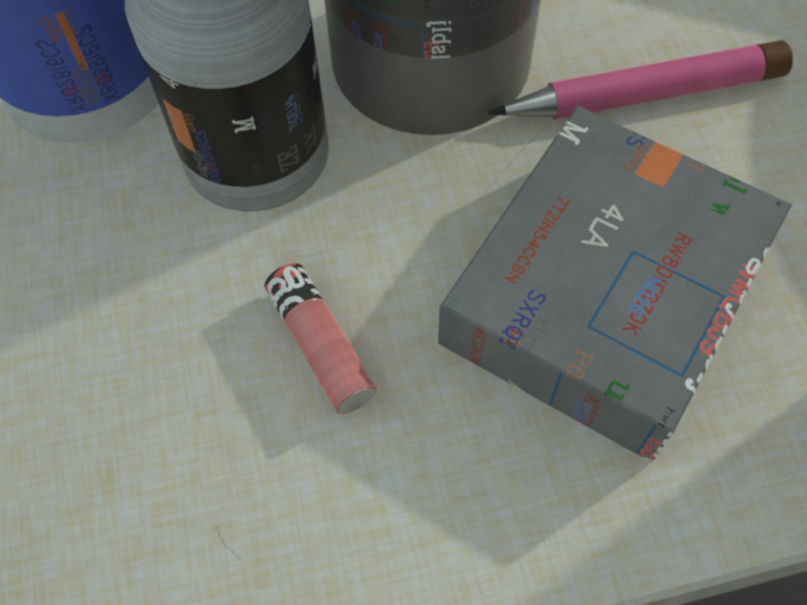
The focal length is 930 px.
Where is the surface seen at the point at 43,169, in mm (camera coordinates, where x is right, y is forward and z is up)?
(-129, 334, 47)

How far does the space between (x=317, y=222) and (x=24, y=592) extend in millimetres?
146

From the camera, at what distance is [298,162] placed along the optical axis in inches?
12.25

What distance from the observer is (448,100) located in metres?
0.322

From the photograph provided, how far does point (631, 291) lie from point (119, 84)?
187 mm

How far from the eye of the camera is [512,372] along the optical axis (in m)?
0.284

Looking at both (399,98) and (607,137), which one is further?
(399,98)

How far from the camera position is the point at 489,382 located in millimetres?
293

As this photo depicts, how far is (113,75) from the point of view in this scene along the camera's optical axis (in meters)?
0.319

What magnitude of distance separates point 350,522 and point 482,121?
152 millimetres

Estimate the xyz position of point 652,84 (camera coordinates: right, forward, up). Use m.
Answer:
(0.089, 0.333, 0.078)

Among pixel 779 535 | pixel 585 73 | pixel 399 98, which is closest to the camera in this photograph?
pixel 779 535

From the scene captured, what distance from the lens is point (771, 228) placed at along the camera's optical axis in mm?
286

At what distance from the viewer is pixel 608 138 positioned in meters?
0.302

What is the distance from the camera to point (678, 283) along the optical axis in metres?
0.277

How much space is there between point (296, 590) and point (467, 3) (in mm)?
180

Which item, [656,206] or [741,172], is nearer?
[656,206]
